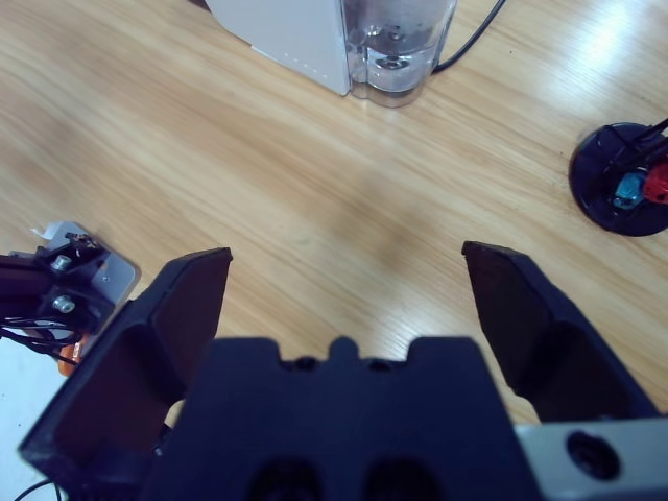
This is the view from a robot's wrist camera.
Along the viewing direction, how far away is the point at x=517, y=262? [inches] 3.5in or so.
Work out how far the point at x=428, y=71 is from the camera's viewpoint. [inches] 11.7in from the camera.
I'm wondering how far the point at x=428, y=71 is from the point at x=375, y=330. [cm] 25.5cm or so.
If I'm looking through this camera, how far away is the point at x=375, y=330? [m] The depth is 0.302m.
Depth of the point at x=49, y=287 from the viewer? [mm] Its depth is about 295mm.
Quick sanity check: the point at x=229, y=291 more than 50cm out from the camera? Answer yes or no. no
